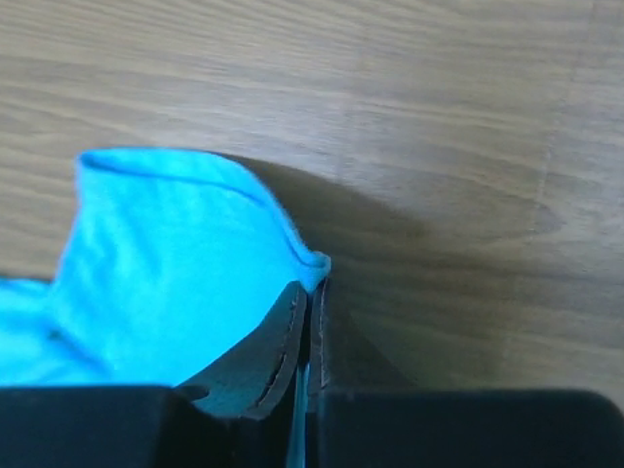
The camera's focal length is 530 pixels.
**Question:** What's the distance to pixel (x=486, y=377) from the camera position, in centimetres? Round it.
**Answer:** 18

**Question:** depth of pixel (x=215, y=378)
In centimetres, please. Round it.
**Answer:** 8

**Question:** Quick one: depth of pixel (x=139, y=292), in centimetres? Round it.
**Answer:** 23

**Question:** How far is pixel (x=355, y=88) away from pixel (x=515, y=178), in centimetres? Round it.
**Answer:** 6

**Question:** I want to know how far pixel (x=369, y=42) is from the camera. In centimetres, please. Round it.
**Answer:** 18

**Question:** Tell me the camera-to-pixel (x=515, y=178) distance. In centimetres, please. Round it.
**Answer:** 17

